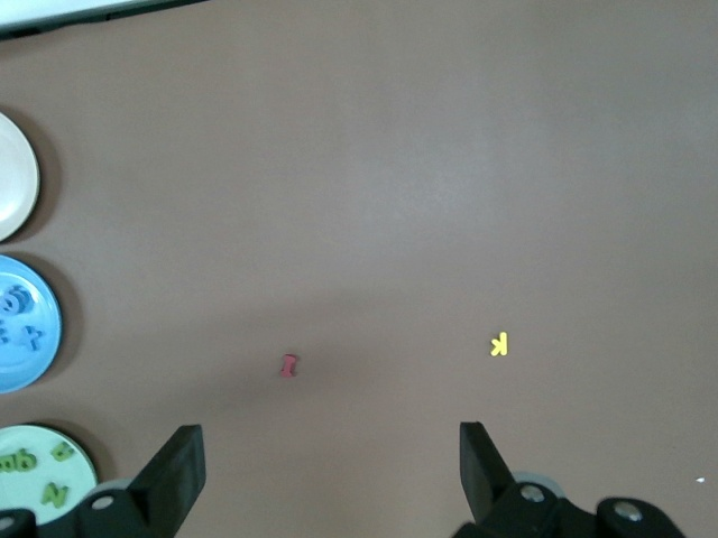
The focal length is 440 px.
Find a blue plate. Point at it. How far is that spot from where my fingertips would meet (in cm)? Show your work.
Where the fingertips would meet: at (333, 428), depth: about 16.4 cm
Blue plate: at (30, 322), depth: about 62.2 cm
Ahead = object depth - fingertip depth = 62.2 - 16.4 = 45.8 cm
Right of the fingertips: about -46.8 cm
Down from the fingertips: about 1.5 cm
Straight-line distance = sqrt(ahead^2 + right^2 + down^2) = sqrt(45.8^2 + (-46.8)^2 + 1.5^2) = 65.5 cm
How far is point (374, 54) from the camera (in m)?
0.59
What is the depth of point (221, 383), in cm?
63.4
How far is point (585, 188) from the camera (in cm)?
60.1
